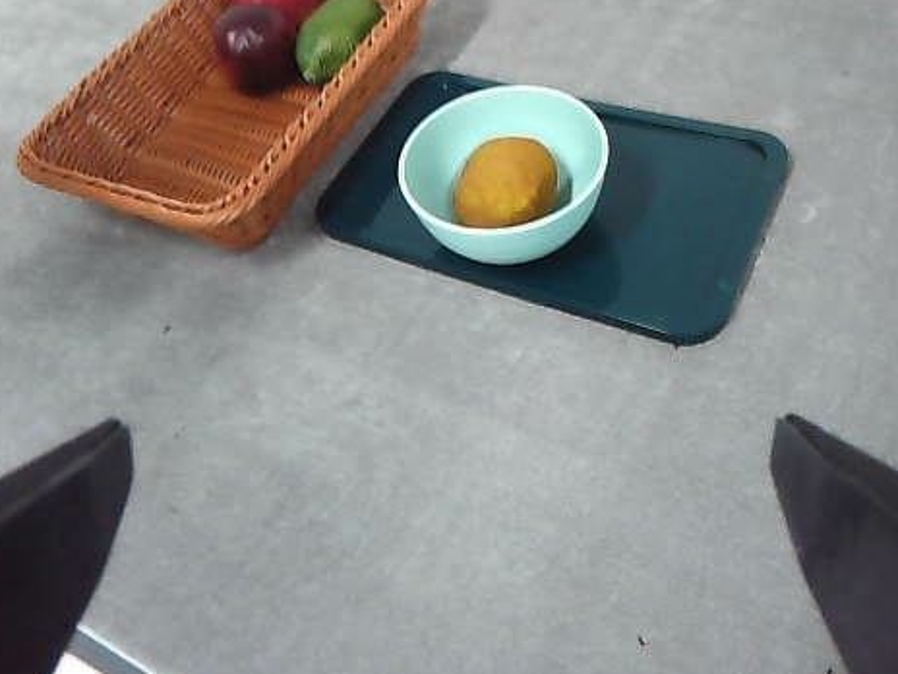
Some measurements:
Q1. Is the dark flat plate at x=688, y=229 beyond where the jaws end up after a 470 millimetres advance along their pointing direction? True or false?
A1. False

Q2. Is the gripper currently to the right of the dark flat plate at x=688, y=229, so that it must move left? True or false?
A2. False

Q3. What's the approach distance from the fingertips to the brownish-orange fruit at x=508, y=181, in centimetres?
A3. 36.5

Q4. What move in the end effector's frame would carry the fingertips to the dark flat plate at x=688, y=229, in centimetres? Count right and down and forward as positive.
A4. 13.7, 10.7, 36.8

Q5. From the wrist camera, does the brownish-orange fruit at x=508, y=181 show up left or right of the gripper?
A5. right

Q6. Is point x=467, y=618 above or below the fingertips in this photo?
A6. Below

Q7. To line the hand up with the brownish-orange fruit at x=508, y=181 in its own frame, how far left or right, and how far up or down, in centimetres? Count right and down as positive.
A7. 3.2, 7.7

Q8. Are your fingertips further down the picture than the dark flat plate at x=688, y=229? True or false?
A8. True

